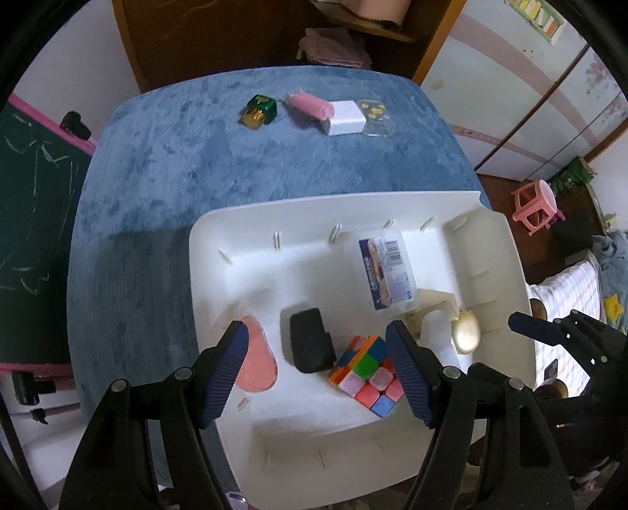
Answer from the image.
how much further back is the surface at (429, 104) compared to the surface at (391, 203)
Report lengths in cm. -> ~17.2 centimeters
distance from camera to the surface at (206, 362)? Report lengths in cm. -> ~8.1 centimeters
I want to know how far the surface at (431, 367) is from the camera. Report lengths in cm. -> ~7.7 centimeters
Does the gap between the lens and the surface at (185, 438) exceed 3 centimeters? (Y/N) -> Y
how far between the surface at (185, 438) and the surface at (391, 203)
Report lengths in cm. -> ~21.3 centimeters
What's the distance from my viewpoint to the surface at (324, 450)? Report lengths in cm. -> ~19.4 centimeters
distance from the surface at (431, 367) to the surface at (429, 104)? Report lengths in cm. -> ~50.7 centimeters
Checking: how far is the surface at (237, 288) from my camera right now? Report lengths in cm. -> ~23.3 centimeters
